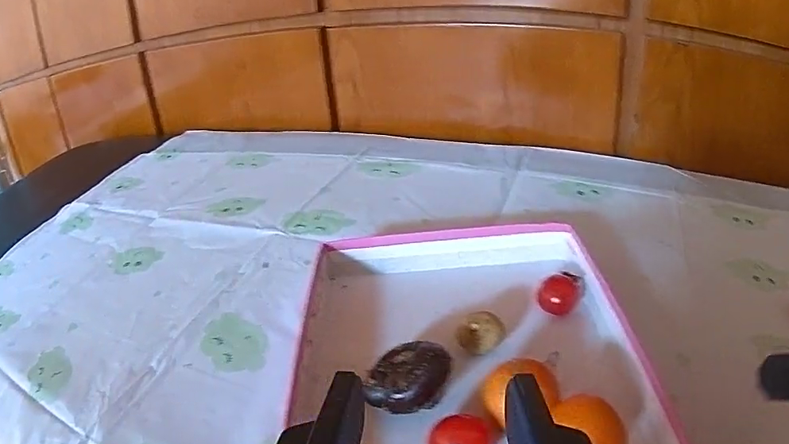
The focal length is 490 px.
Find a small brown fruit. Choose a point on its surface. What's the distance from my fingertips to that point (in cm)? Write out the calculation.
Where the fingertips would meet: pixel (430, 384), depth ≈ 13.1 cm
Small brown fruit: pixel (481, 331), depth ≈ 28.0 cm
Ahead = object depth - fingertip depth = 28.0 - 13.1 = 14.9 cm
Right of the fingertips ≈ 2.9 cm
Down from the fingertips ≈ 0.9 cm
Straight-line distance = sqrt(ahead^2 + right^2 + down^2) = sqrt(14.9^2 + 2.9^2 + 0.9^2) = 15.2 cm
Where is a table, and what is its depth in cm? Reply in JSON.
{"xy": [39, 188], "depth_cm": 61.4}
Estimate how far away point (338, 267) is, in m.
0.361
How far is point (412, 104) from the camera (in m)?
0.604
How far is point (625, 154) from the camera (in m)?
0.554
